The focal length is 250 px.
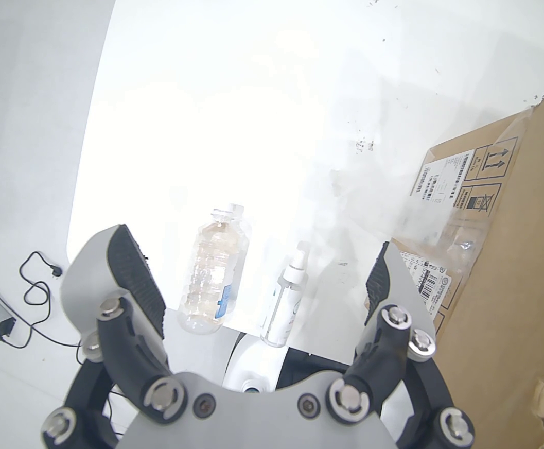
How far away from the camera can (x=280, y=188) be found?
35.4cm

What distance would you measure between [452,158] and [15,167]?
1.548 metres

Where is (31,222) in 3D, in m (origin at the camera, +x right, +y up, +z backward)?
(-1.079, 0.010, -1.007)

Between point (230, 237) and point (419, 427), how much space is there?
0.300m

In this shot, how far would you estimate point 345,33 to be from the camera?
12.81 inches

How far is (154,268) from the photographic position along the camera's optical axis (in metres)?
0.376

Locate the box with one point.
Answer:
(506, 247)

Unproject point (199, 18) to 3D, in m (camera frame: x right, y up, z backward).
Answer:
(-0.101, 0.289, -0.335)

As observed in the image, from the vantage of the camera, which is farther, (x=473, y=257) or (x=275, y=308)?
(x=275, y=308)

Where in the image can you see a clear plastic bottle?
[212, 278]

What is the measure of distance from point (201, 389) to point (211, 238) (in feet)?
0.977

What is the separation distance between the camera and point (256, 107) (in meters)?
0.344

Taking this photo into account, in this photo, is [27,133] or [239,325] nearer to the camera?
[239,325]

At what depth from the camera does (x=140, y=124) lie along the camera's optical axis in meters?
0.356

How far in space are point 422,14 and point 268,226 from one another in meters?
0.349

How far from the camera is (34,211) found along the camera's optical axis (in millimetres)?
1004

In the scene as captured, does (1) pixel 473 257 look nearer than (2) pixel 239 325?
Yes

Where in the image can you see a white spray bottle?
(287,300)

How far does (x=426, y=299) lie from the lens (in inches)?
8.69

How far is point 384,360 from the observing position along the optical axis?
7.2 centimetres
